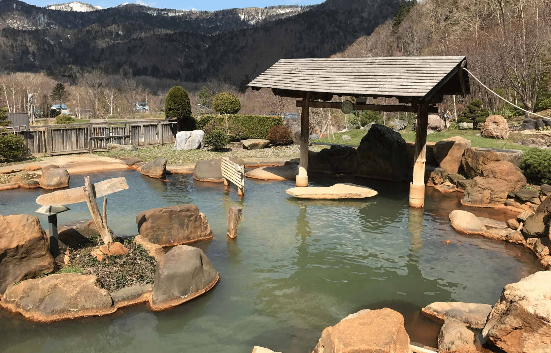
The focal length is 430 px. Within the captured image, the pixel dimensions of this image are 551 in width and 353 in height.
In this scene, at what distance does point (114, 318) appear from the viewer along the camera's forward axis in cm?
726

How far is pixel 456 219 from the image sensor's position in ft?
40.1

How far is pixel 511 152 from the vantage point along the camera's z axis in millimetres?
15609

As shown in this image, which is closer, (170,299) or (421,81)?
(170,299)

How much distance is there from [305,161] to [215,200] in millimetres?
3823

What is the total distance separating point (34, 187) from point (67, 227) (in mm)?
7754

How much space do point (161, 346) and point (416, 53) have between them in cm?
4865

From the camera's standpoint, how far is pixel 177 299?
7.71 m

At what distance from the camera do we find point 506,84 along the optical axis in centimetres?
3003

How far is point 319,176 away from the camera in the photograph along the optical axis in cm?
1927

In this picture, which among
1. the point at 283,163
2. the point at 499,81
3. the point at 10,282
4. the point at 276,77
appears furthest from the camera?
the point at 499,81

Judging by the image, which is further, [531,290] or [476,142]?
[476,142]

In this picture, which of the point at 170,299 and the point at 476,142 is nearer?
the point at 170,299

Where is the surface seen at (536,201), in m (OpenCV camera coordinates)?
(8.35, 0.80, 13.62)

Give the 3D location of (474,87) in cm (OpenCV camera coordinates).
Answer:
(1632, -726, 3481)

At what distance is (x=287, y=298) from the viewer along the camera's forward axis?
8094 mm

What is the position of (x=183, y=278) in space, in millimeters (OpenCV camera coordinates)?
(-1696, 1877, 7852)

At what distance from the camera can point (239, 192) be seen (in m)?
15.3

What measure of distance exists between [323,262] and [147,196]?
7770 millimetres

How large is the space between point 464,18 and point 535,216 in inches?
1512

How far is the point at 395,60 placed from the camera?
14406 millimetres

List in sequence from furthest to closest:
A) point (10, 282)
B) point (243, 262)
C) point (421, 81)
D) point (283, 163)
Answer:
point (283, 163)
point (421, 81)
point (243, 262)
point (10, 282)

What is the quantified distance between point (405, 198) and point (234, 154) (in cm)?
1112
